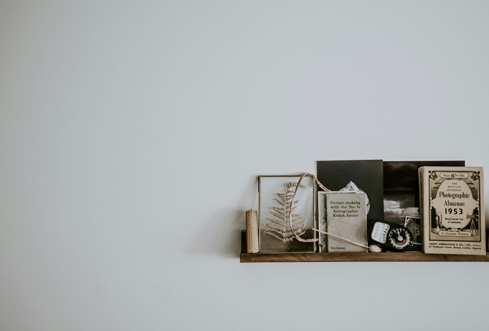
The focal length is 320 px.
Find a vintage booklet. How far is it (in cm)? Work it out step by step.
Location: (452, 209)
Edges: (446, 166), (458, 253)
Span in pixels = sqrt((458 - 446)**2 + (253 - 166)**2) = 88 px
Actual span ~ 17.8 cm
Depth = focal length * actual span / span in pixels = 320 * 17.8 / 88 = 64.7 cm
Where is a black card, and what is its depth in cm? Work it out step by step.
Location: (360, 178)
Edges: (317, 161), (383, 197)
Span in pixels = sqrt((383 - 317)**2 + (197 - 161)**2) = 75 px
Actual span ~ 16.2 cm
Depth = focal length * actual span / span in pixels = 320 * 16.2 / 75 = 69.1 cm
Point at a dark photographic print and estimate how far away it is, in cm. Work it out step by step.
Location: (406, 190)
Edges: (393, 222), (417, 161)
Span in pixels = sqrt((417 - 393)**2 + (222 - 161)**2) = 66 px
Actual span ~ 14.3 cm
Depth = focal length * actual span / span in pixels = 320 * 14.3 / 66 = 69.3 cm
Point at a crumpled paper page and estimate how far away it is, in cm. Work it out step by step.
Location: (356, 190)
Edges: (347, 183), (369, 204)
Span in pixels = sqrt((369 - 347)**2 + (204 - 183)**2) = 30 px
Actual span ~ 6.5 cm
Depth = focal length * actual span / span in pixels = 320 * 6.5 / 30 = 69.3 cm
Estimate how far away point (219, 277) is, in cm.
72.1
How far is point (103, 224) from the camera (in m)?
0.74
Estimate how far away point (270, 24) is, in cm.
72.9
